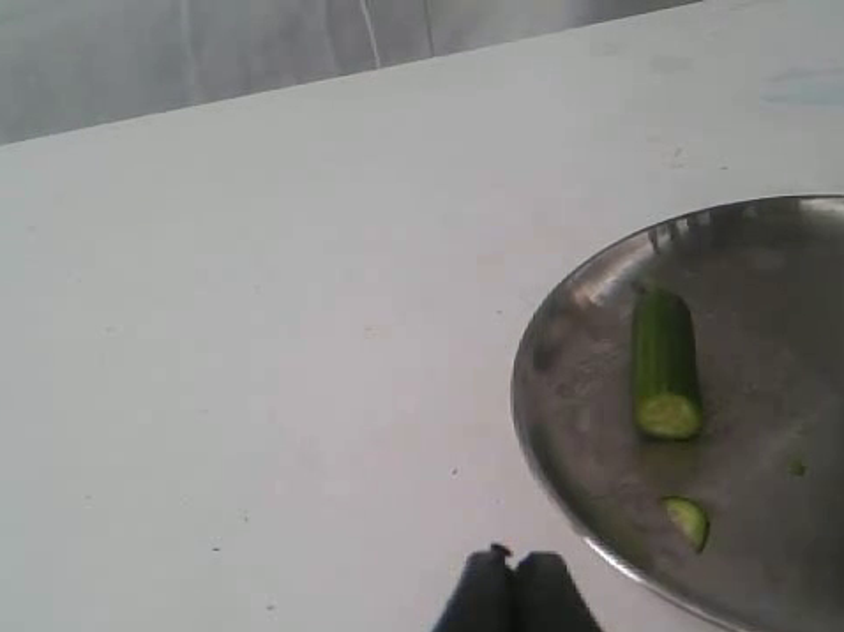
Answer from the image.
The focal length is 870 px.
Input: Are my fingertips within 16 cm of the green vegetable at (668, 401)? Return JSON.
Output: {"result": false}
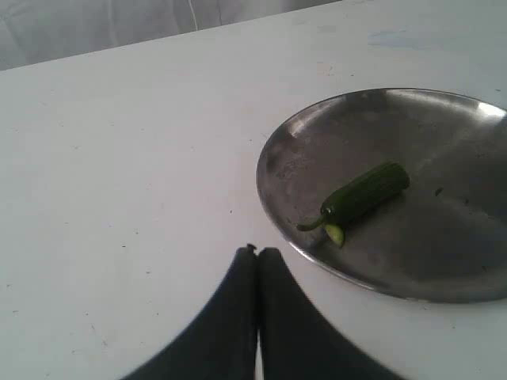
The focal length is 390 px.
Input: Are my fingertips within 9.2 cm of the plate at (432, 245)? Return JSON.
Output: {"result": false}
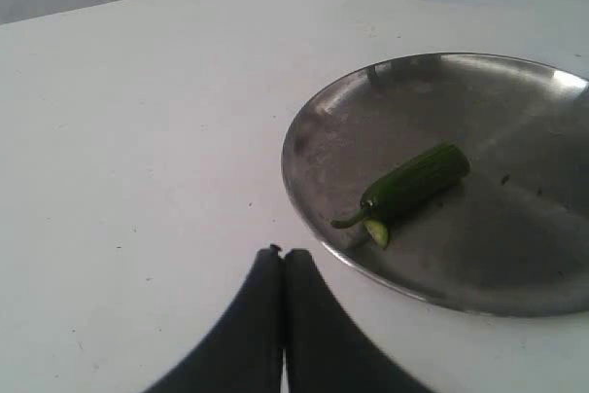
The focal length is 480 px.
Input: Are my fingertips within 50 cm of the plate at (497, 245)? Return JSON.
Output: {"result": true}
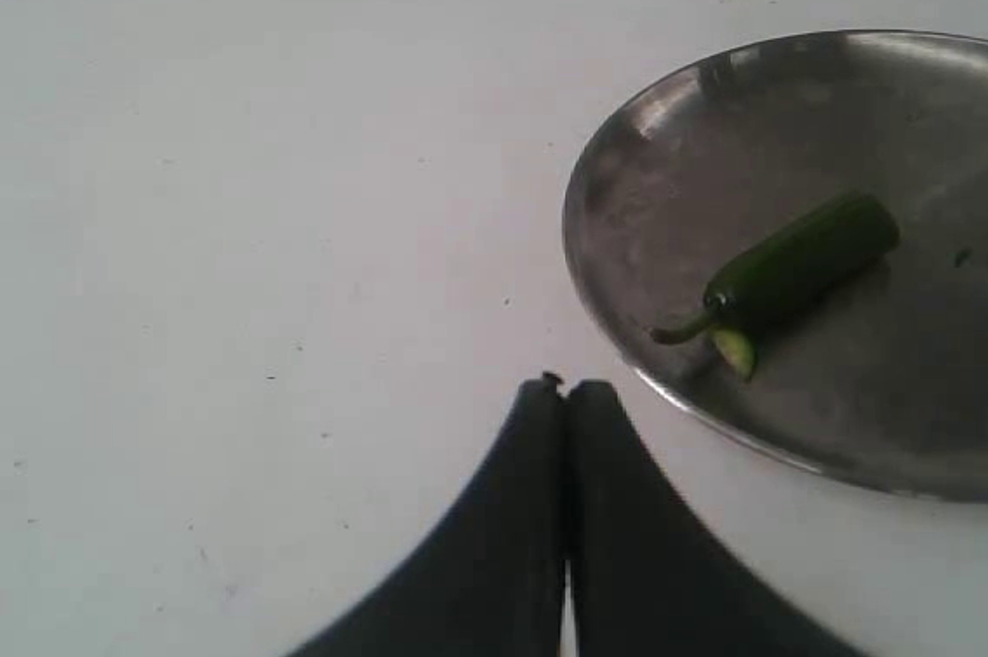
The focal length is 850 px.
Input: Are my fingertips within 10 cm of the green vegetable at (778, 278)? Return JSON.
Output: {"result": false}
